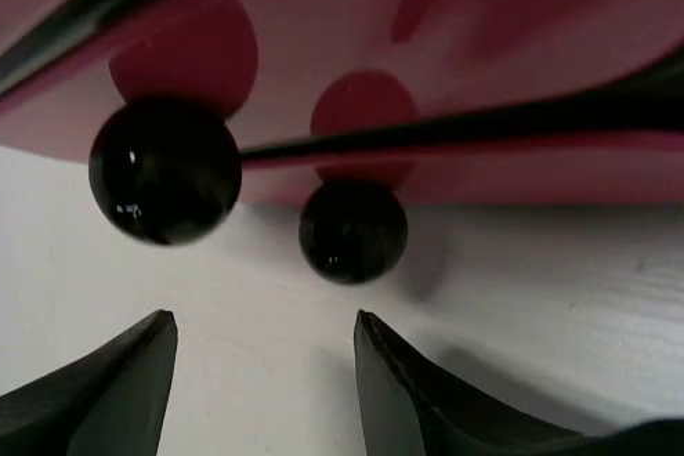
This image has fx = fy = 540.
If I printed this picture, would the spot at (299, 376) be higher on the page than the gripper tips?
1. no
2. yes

1

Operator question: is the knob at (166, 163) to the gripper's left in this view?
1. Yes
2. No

1

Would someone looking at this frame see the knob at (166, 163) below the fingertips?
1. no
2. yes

1

